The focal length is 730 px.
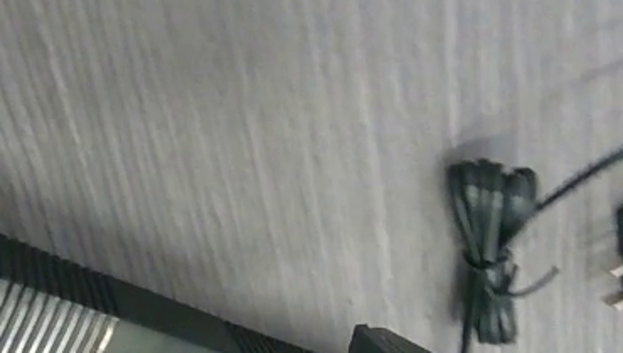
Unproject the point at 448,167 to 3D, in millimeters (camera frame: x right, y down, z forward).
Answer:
(38, -2, 226)

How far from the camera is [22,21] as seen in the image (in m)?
0.165

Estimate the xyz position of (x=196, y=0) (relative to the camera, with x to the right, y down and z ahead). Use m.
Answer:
(-0.029, -0.043, 0.182)

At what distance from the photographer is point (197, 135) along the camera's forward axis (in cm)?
19.1

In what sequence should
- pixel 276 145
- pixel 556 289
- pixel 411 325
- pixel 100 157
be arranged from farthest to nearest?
1. pixel 556 289
2. pixel 411 325
3. pixel 276 145
4. pixel 100 157

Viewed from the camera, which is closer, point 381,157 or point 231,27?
point 231,27

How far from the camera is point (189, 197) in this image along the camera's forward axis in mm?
195

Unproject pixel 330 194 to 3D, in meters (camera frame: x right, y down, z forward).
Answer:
(0.005, 0.005, 0.213)

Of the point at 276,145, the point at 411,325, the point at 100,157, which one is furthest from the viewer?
the point at 411,325

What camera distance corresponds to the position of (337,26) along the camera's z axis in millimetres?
200

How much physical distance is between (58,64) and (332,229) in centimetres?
9.1

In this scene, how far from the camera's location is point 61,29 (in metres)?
0.170

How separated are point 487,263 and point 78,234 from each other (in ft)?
0.390

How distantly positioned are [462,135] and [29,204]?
0.409ft

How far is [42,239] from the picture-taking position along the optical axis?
18.1 cm

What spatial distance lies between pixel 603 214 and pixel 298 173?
108 millimetres

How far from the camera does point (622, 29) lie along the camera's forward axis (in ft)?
0.780

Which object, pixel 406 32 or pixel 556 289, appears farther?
pixel 556 289

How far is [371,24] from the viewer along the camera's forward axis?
0.203 m

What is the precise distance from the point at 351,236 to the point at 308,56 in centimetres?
5.5

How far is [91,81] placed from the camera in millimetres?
176

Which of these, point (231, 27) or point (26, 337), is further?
point (231, 27)
